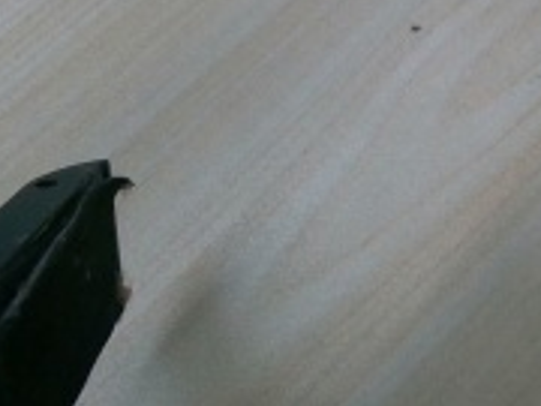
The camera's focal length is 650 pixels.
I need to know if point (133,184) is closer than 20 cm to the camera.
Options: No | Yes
Yes
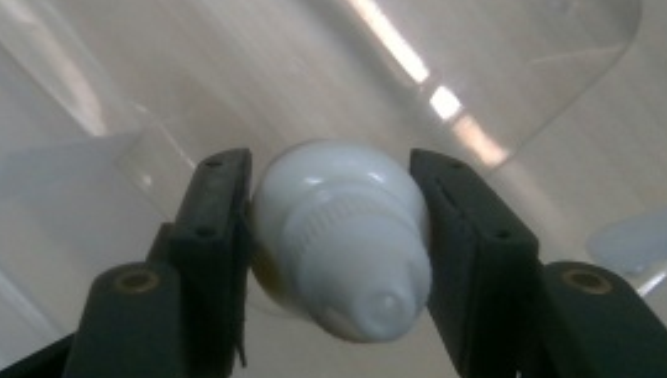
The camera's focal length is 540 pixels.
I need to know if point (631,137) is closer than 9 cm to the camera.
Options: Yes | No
No
